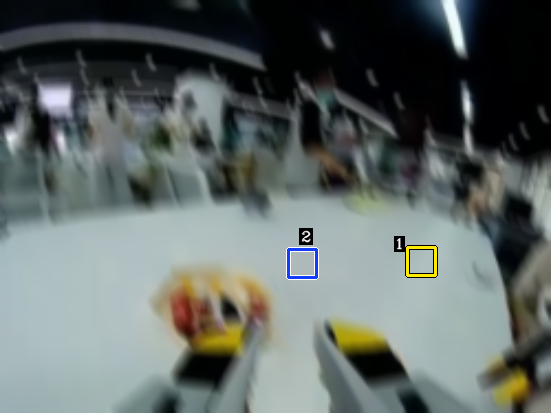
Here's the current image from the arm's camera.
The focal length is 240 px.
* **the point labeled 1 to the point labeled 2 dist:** 42.9 cm
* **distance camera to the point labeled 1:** 66.8 cm
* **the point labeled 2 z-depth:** 58.7 cm
